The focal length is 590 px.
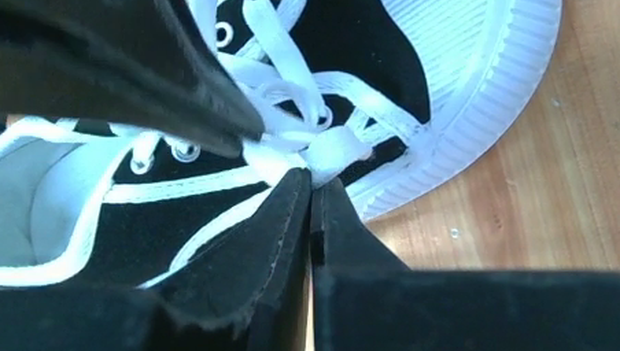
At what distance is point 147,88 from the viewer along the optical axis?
4.79 inches

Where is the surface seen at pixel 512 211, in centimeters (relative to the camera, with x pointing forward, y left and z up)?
(19.9, -6.9, -1.2)

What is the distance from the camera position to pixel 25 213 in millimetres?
247

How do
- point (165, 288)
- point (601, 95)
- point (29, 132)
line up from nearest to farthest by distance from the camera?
point (165, 288) < point (601, 95) < point (29, 132)

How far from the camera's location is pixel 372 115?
0.178 m

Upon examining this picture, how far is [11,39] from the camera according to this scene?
0.090 m

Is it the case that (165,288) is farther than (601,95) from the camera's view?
No

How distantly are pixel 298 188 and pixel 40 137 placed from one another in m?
0.121

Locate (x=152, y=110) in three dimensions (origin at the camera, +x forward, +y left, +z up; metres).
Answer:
(0.127, 0.034, 0.014)

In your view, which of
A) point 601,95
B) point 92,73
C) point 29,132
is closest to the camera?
point 92,73

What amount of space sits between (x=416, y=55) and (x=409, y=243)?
75 millimetres

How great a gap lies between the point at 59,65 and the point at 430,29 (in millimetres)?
108

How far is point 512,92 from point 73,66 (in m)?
0.125

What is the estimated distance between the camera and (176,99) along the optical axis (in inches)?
5.09

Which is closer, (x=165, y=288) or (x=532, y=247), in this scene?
(x=165, y=288)

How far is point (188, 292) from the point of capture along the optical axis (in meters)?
0.078

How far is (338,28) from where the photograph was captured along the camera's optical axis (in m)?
0.185

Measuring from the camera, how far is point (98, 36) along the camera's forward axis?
101 mm

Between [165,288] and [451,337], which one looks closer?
[451,337]

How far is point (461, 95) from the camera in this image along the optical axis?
17.1cm

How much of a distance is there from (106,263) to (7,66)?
0.126 m

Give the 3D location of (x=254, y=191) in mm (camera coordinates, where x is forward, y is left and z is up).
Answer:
(193, 18, -5)

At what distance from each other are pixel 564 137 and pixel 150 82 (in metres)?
0.135
